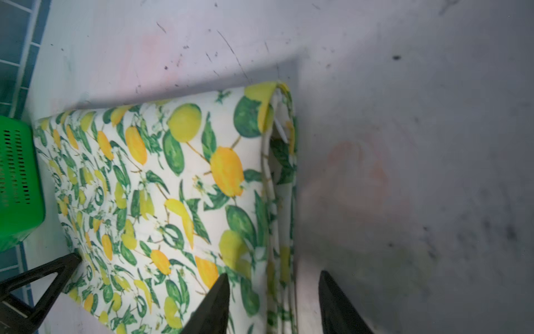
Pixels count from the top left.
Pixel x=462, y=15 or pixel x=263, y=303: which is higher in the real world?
pixel x=263, y=303
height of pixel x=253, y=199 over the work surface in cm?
2.7
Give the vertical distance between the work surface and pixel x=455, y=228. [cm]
0.0
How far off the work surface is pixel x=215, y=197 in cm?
2.6
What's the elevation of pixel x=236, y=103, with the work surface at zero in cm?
3.1
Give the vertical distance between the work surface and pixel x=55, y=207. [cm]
1.7
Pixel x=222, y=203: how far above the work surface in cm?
2.6
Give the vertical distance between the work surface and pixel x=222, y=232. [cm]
2.4
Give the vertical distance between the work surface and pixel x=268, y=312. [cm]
1.6
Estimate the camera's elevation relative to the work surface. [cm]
9.5
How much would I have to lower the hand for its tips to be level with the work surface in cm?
1.5
